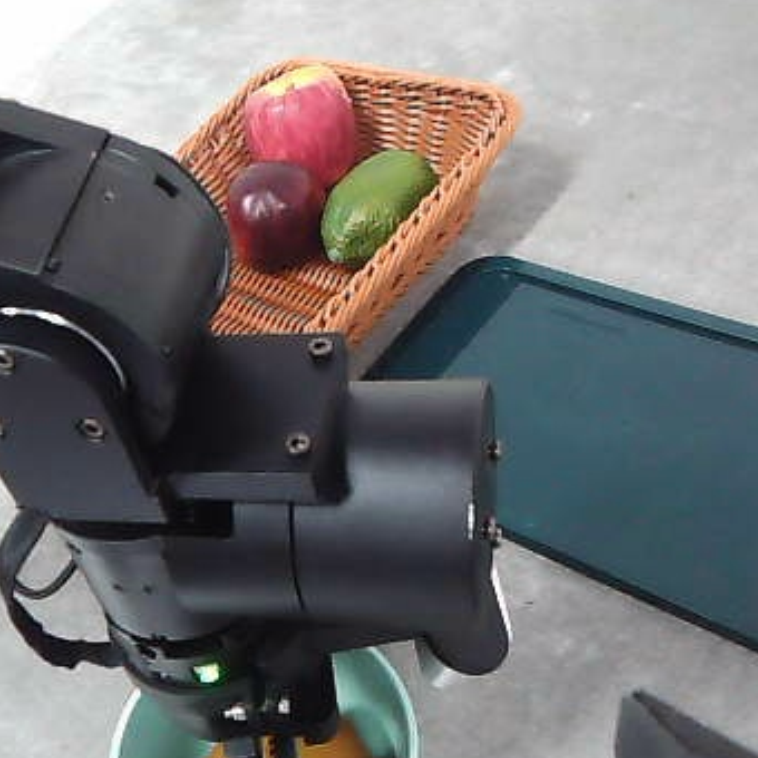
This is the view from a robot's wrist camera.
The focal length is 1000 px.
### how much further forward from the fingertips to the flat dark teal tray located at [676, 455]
13.4 in

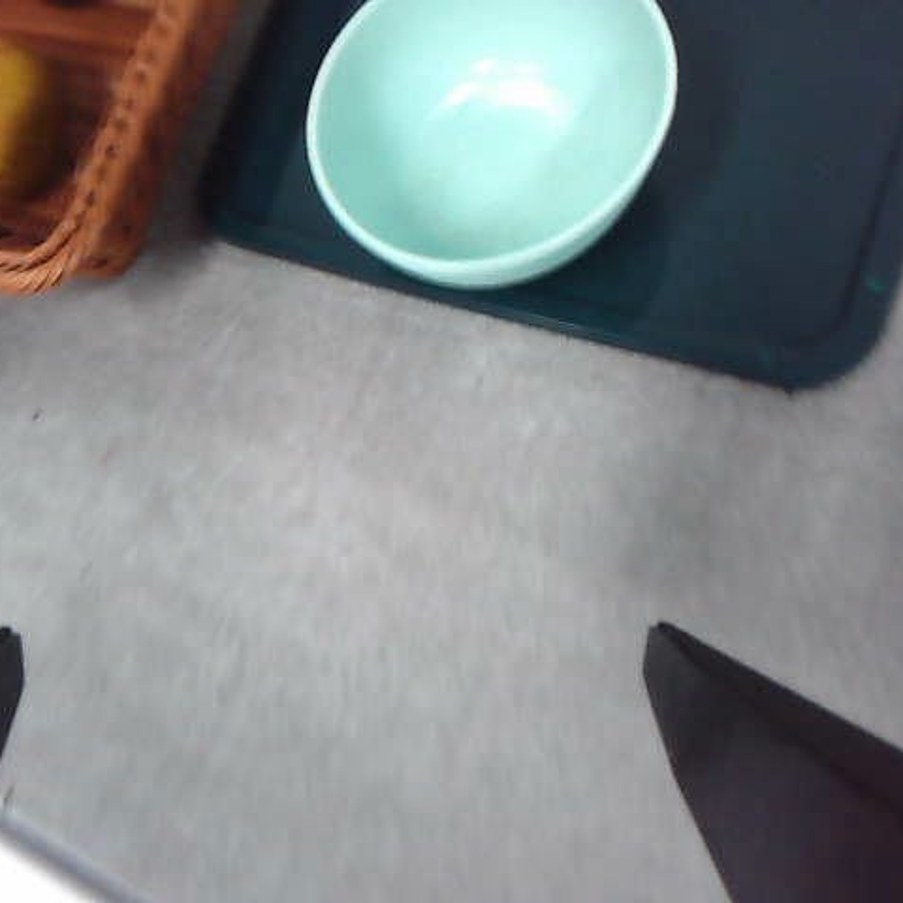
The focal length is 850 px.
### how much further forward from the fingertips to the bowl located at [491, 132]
9.7 in

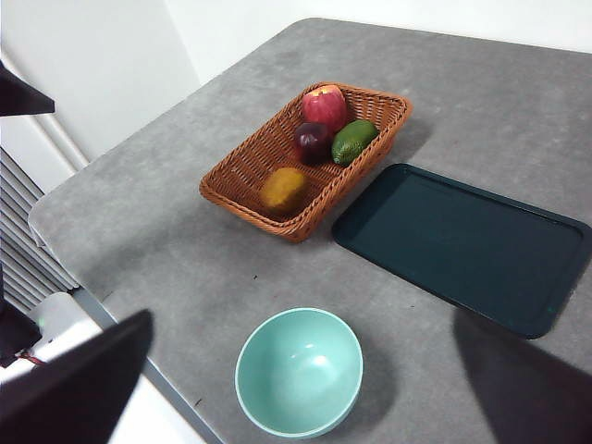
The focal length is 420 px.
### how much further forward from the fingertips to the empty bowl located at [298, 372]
9.2 in

